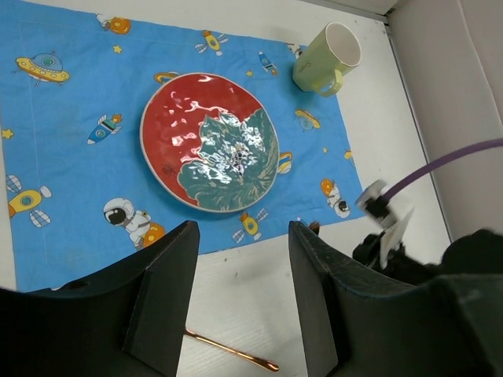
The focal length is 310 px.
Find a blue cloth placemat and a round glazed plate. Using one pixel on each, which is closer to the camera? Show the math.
Blue cloth placemat: at (81, 74), depth ≈ 40.0 cm
Round glazed plate: at (208, 137), depth ≈ 46.1 cm
Compare the depths: 40.0 < 46.1
Closer: blue cloth placemat
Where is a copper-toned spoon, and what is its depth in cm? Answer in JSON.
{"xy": [269, 365], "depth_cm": 43.8}
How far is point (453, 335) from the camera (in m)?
0.033
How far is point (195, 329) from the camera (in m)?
0.400
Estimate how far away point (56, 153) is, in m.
0.367
